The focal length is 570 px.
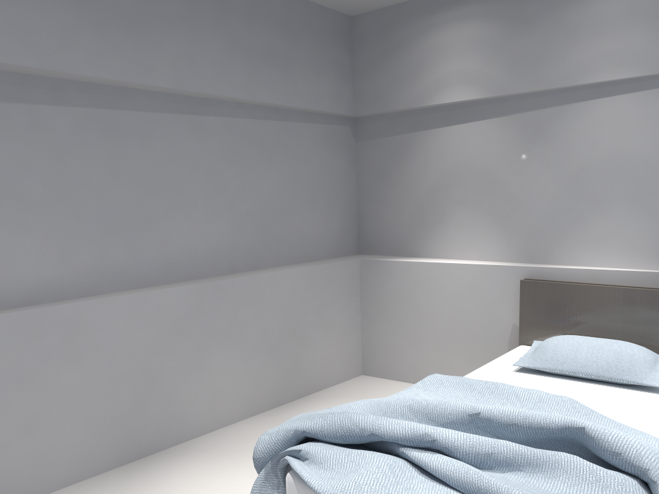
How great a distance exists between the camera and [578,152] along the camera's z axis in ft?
11.5

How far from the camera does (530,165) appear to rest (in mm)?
3691

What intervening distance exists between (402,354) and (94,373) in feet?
7.11

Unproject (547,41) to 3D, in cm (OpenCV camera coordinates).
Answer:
(134, -126, 349)

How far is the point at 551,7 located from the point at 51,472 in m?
3.76

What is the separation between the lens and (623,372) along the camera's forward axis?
8.98 ft

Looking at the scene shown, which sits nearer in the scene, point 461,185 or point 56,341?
point 56,341

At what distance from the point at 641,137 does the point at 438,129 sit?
1.32 m

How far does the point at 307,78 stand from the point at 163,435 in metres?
2.51

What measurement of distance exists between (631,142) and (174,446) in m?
3.14

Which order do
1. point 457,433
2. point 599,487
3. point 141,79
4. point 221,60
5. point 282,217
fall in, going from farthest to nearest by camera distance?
point 282,217 → point 221,60 → point 141,79 → point 457,433 → point 599,487

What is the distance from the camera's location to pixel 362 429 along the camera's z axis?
2004 millimetres

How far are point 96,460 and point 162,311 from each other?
32.1 inches

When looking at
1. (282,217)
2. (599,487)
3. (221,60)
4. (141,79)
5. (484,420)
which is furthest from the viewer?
(282,217)

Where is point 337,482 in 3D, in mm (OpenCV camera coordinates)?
(25, 736, 1781)

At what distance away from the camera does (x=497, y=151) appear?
3829 millimetres

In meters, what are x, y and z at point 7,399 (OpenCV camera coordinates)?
(-1.46, 0.69, 2.59)

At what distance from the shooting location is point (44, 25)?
2597 millimetres

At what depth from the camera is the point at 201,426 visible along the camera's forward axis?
11.0 ft

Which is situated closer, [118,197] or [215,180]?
[118,197]

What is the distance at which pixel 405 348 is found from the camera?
4.17m

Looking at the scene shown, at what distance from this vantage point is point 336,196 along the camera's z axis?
175 inches

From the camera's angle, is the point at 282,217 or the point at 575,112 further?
the point at 282,217
